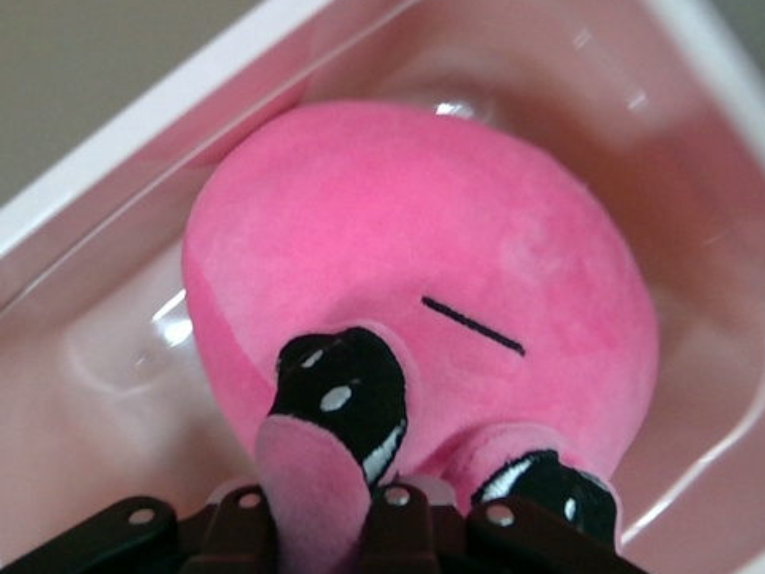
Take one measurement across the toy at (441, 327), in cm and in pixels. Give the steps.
Real size ~ 12.4 cm
Edge pixels: (210, 378), (642, 284)
Apparent size = sqrt((642 - 210)**2 + (378 - 284)**2) = 442 px
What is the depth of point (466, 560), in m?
0.106
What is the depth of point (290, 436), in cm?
11.7
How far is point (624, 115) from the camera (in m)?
0.231
